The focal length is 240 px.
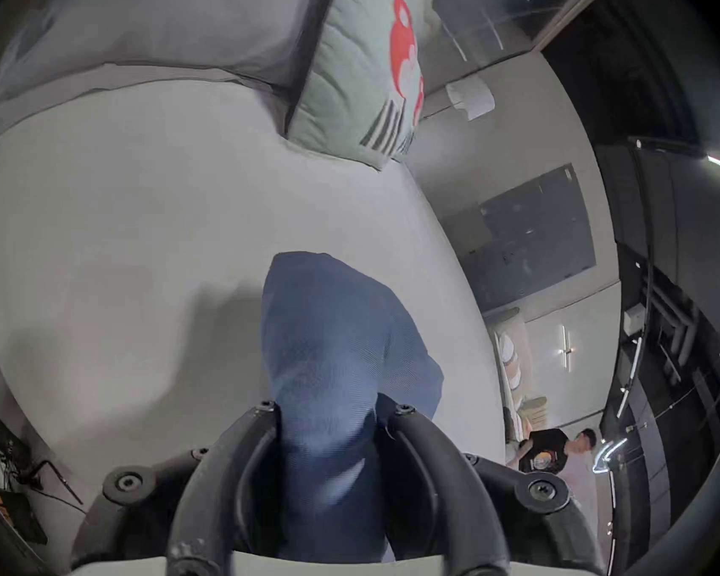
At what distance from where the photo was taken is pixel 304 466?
73 millimetres

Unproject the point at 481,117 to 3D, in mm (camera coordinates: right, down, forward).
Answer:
(1377, -1890, 2040)

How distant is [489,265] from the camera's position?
113.13 inches

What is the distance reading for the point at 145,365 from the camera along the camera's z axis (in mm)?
84

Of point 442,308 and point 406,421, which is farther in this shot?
point 442,308

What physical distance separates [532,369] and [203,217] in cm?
447.5

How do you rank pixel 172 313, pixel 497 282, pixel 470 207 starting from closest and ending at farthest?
pixel 172 313 → pixel 470 207 → pixel 497 282

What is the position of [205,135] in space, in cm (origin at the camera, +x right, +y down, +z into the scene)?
(-13.6, -14.1, 15.9)

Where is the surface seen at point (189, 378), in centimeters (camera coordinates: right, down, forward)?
(-9.1, 4.9, 10.2)

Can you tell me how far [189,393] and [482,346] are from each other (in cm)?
117.5

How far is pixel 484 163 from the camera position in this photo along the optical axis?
2298 millimetres

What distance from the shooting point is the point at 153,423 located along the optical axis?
75 millimetres

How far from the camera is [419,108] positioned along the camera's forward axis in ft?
2.473

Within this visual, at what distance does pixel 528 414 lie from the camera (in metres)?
3.517

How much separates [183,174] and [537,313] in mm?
3939

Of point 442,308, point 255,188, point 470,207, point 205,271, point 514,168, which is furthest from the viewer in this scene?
point 514,168

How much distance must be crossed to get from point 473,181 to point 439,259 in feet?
7.442

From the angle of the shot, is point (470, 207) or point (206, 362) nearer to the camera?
point (206, 362)

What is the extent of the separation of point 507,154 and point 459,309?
8.233 feet

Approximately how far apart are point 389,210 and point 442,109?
2.518 metres

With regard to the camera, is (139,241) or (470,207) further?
(470,207)

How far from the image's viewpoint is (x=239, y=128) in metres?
0.197

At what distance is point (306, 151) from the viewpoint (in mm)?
289
